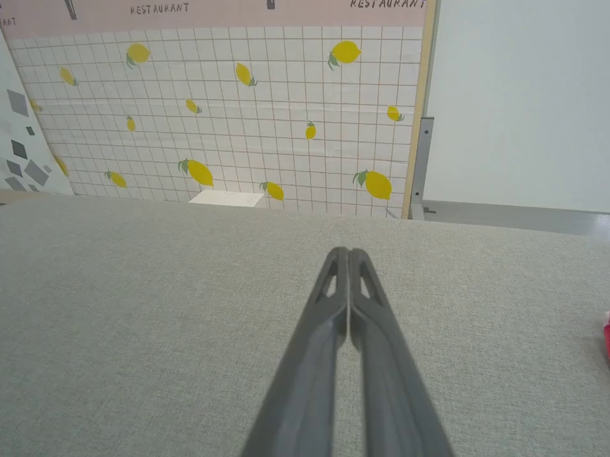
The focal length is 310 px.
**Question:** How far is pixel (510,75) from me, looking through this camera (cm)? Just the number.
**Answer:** 85.3

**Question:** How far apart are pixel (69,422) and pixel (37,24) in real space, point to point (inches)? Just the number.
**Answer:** 48.6

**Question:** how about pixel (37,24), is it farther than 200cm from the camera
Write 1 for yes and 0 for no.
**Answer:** 0

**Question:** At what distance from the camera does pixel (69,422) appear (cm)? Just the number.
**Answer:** 23.6

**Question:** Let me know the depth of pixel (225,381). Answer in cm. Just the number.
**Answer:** 24.9

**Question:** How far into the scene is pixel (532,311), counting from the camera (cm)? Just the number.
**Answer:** 28.1

